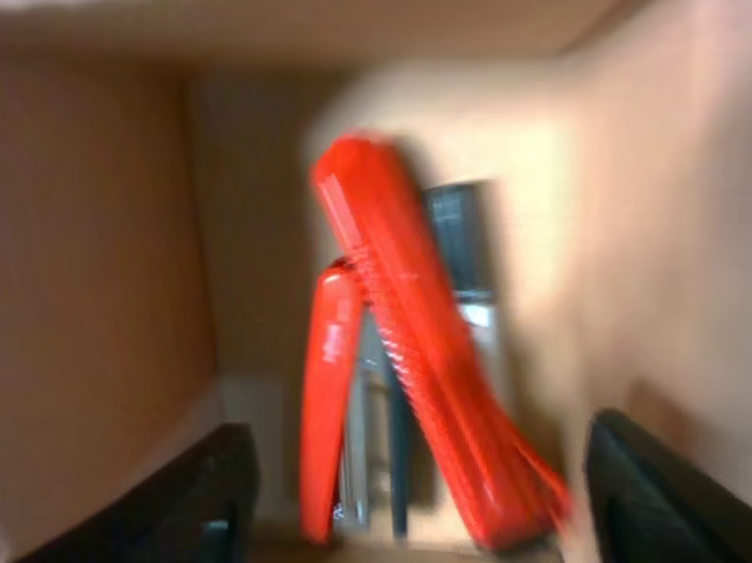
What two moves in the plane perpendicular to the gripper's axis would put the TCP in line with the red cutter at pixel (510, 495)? right: 3.0 centimetres and down: 6.7 centimetres
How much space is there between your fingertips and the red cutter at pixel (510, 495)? 9.0 centimetres
